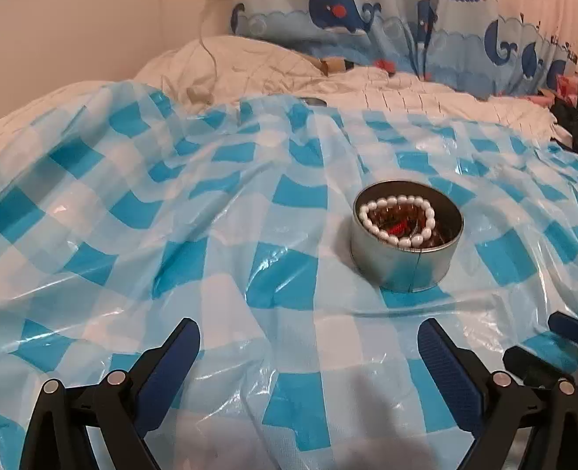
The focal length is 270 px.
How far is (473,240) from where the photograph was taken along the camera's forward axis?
0.741 ft

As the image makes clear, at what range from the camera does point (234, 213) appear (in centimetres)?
25.2

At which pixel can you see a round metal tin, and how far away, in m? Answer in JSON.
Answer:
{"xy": [397, 267], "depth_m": 0.192}

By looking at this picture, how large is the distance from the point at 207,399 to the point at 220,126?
1.651ft

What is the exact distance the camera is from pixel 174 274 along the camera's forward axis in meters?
0.215

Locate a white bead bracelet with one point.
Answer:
[372, 224]

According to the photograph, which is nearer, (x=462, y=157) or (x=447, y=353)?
(x=447, y=353)

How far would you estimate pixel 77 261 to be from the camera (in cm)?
18.1

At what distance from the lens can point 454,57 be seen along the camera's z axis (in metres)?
0.730

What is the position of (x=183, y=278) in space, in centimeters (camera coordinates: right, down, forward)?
(-8.9, 3.6, 21.1)

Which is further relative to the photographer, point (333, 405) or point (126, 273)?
point (126, 273)

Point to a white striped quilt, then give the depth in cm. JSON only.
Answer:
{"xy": [419, 95], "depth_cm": 66.1}

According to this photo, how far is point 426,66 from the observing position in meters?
0.811

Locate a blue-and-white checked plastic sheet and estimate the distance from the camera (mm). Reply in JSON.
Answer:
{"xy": [221, 267], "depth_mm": 217}

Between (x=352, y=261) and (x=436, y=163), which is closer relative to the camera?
(x=352, y=261)

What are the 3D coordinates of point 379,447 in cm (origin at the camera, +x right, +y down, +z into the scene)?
(4.5, 10.9, 10.1)

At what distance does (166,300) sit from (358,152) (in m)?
0.332

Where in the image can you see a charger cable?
(208, 48)

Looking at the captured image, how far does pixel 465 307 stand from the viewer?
0.581 ft

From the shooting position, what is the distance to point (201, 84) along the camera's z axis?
629 millimetres

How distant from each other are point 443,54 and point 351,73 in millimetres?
400

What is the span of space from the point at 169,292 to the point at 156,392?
14.4 cm
